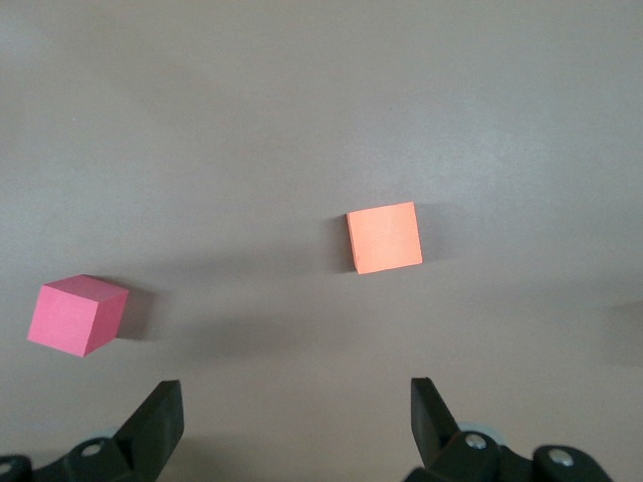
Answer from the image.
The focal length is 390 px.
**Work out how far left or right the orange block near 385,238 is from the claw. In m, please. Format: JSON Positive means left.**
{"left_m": -0.070}

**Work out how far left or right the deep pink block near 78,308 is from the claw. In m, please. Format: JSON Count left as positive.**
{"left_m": 0.228}

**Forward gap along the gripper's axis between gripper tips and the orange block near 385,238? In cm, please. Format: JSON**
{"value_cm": 20.7}

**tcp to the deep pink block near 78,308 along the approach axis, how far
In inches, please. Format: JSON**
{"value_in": 8.5}

